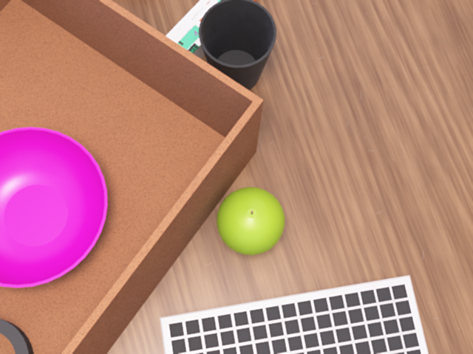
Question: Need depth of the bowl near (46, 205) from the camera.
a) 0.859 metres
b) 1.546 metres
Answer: a

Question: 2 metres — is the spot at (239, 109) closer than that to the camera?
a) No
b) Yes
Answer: b

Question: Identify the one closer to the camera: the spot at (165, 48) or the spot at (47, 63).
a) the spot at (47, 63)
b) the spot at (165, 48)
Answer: b

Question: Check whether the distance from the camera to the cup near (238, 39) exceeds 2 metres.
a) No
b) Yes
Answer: a

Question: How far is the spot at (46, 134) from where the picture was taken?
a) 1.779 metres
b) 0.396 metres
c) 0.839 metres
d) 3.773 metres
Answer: c

